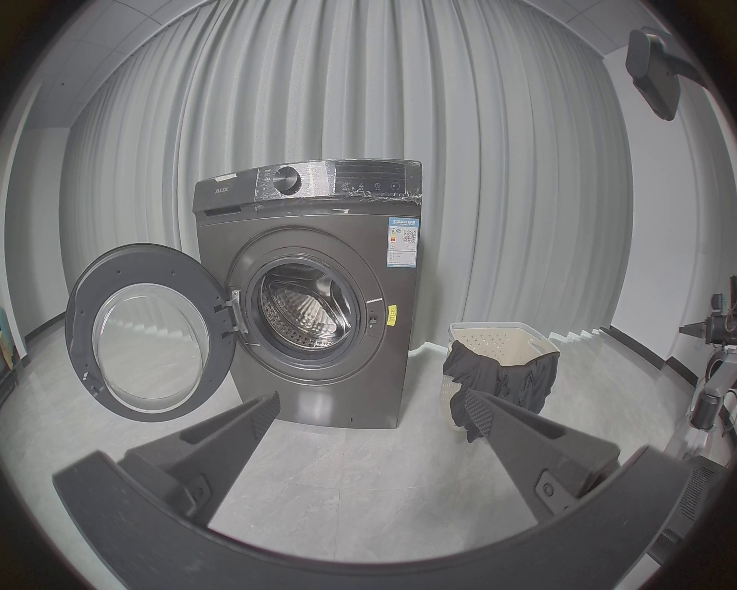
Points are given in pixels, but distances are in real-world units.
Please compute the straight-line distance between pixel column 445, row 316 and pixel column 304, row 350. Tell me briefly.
It comes to 83.9 cm.
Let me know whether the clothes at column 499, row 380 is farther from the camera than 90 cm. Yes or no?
No.
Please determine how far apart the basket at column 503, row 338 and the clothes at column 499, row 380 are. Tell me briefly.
About 33.5 cm, straight-line.
